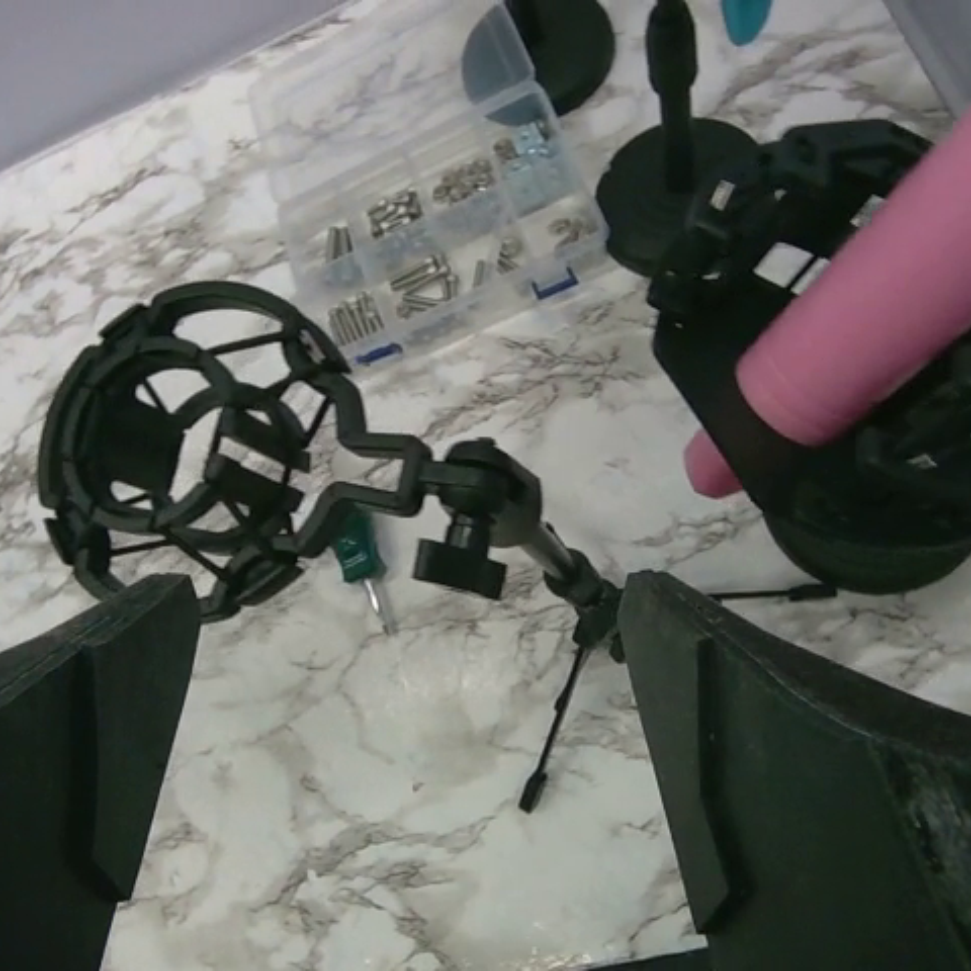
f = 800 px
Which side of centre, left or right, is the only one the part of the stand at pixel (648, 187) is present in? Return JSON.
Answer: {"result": "right"}
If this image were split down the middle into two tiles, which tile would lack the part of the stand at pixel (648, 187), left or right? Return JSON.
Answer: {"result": "left"}
